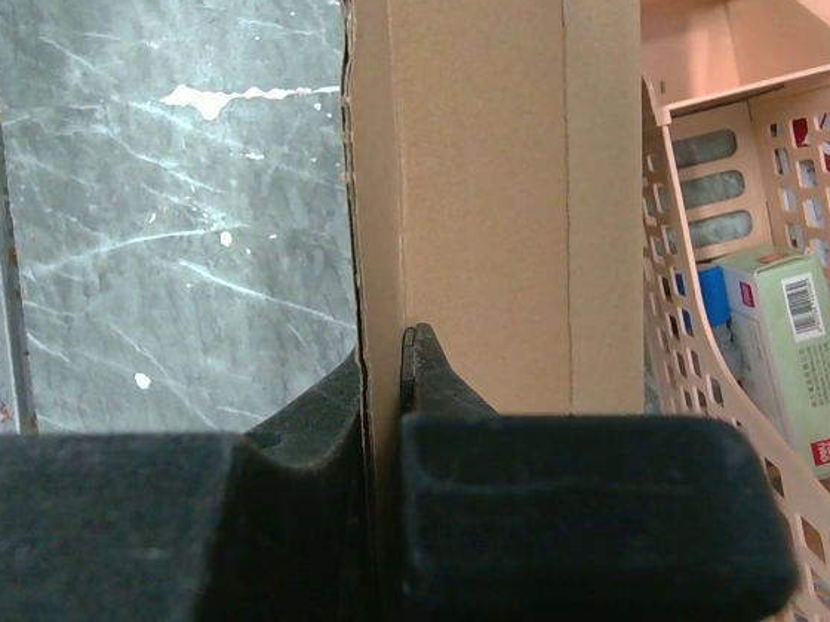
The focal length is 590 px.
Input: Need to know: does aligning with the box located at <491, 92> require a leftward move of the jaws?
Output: No.
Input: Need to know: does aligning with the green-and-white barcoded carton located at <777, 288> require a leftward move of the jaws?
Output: No.
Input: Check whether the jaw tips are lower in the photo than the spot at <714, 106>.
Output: Yes.
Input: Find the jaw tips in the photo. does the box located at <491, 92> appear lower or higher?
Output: Higher.
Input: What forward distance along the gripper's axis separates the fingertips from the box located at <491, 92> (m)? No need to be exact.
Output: 0.09 m.
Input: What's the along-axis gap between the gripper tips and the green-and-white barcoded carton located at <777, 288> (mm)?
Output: 89 mm.
